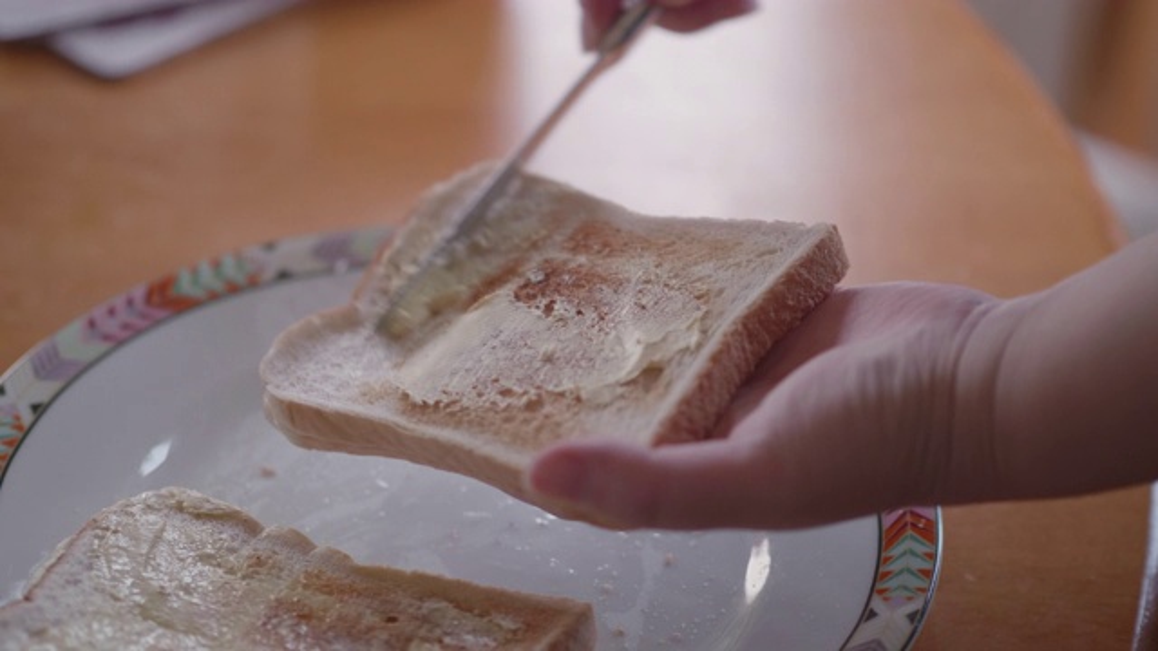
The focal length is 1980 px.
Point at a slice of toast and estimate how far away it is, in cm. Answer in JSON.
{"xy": [549, 335], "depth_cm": 41.9}
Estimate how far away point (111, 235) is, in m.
0.537
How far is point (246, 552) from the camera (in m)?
0.401
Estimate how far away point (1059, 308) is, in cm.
35.5
